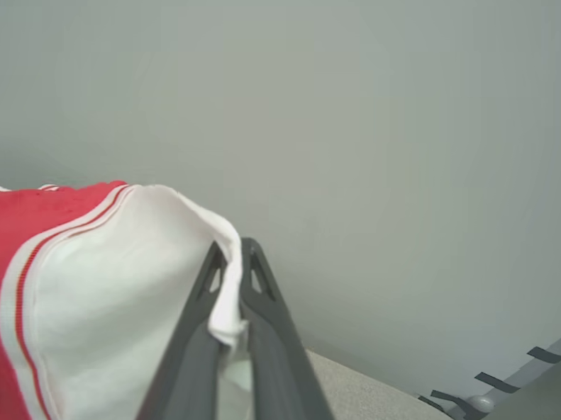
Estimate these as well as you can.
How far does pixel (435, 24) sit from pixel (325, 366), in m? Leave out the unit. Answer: 0.406
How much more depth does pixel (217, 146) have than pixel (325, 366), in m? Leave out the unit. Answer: 0.084
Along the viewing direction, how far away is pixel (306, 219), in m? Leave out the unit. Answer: 0.548
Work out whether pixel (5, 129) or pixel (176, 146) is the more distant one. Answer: pixel (5, 129)
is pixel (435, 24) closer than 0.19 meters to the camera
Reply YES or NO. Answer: NO
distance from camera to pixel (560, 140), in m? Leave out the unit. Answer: 0.415
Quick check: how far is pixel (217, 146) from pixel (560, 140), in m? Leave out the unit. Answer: 0.410
